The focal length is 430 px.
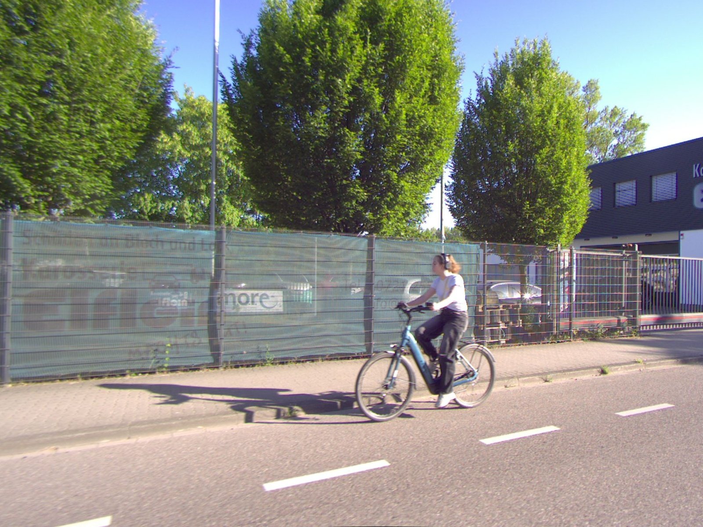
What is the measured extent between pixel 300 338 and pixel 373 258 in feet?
5.95

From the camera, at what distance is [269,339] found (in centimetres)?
702

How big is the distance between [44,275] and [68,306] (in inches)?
18.7

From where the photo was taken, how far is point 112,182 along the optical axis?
7245 millimetres

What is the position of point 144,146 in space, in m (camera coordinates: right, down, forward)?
(-3.42, -1.88, 7.48)

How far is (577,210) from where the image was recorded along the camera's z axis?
963 cm

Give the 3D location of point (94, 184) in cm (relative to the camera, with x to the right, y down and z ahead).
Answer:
(-414, -122, 734)

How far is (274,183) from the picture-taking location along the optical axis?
25.9 ft

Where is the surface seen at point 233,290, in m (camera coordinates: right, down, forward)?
(-1.81, 0.39, 6.84)

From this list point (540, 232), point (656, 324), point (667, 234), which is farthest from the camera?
point (667, 234)

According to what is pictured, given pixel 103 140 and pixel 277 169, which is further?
pixel 277 169

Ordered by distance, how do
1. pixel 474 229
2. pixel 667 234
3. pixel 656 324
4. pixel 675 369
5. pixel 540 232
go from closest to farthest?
1. pixel 675 369
2. pixel 540 232
3. pixel 474 229
4. pixel 656 324
5. pixel 667 234

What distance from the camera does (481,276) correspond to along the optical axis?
495 cm

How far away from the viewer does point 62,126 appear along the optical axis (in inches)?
240

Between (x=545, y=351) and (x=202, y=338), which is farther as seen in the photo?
(x=545, y=351)

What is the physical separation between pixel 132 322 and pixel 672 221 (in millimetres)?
25040

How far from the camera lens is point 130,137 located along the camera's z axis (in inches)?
271

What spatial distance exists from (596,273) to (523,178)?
2832 mm

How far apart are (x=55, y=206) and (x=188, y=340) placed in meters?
2.91

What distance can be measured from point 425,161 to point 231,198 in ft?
101

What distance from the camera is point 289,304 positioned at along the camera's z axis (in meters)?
7.15

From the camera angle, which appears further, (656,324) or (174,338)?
(656,324)

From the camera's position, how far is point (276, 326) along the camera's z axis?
23.1 feet
